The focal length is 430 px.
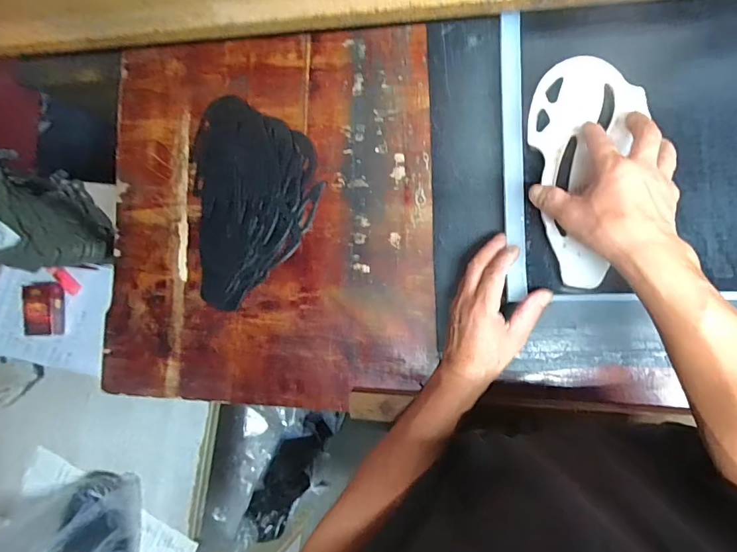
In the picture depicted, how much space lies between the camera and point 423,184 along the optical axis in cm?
53.2

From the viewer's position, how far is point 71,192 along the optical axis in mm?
790

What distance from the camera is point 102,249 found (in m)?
0.723

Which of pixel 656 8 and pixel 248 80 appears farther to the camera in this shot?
pixel 248 80

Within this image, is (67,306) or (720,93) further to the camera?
(67,306)

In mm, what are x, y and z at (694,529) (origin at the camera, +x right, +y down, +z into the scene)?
(181, 141, 221)

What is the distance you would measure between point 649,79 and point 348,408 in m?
0.518

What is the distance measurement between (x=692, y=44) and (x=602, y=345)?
0.344 m

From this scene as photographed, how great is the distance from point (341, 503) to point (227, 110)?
49.4 centimetres

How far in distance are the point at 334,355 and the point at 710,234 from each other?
44.4 centimetres

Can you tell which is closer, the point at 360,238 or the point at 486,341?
the point at 486,341

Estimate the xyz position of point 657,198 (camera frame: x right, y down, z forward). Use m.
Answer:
(0.248, -0.066, 0.342)

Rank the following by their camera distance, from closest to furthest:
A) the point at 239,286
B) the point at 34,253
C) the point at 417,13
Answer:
the point at 417,13 → the point at 239,286 → the point at 34,253

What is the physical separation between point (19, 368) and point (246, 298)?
49.7 cm

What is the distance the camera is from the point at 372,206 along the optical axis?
0.548m

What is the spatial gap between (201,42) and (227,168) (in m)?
0.181

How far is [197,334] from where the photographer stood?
595 mm

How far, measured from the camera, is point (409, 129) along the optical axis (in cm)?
53.7

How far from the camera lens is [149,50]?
0.626 metres

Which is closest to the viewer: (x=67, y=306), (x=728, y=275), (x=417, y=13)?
(x=728, y=275)

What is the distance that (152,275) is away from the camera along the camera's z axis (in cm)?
61.2

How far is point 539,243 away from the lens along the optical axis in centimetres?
45.4

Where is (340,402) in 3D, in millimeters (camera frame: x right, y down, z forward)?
(-33, 157, 540)
